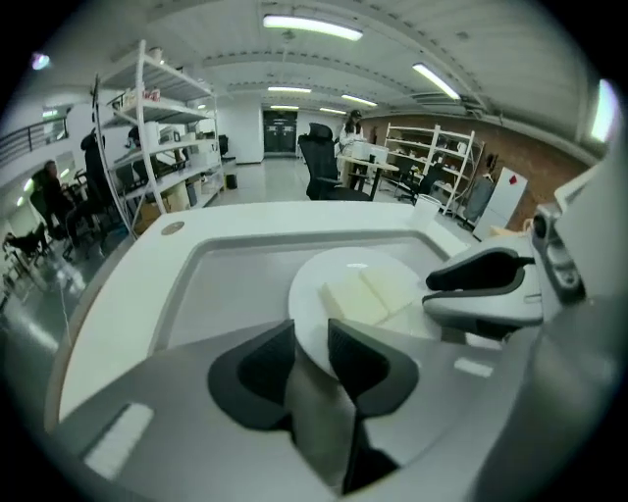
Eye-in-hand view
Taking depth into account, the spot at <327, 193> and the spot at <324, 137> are sixty-one centimetres apart.
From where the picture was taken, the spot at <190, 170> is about one hundred fifty-four centimetres away.
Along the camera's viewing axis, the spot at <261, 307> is twelve centimetres out.
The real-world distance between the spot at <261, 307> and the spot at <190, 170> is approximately two hundred forty-two centimetres.
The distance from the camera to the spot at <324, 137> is one hundred twenty-one centimetres.
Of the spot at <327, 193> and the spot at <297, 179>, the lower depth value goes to the spot at <327, 193>.
